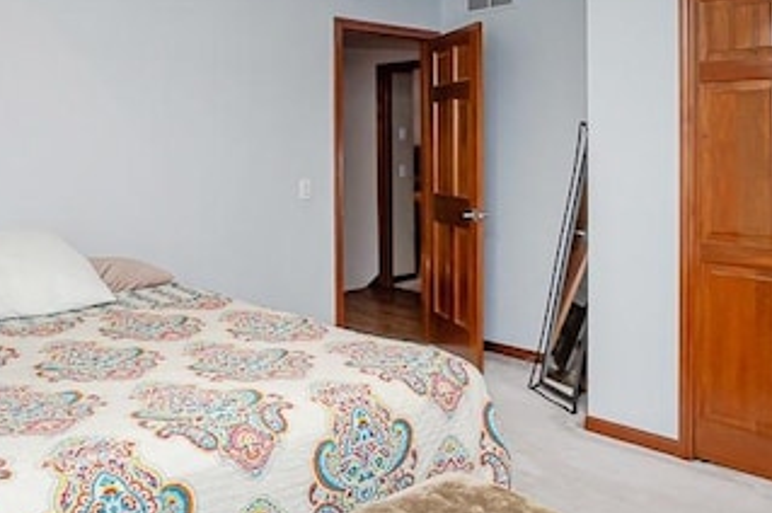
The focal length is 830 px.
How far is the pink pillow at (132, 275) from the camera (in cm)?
349.0
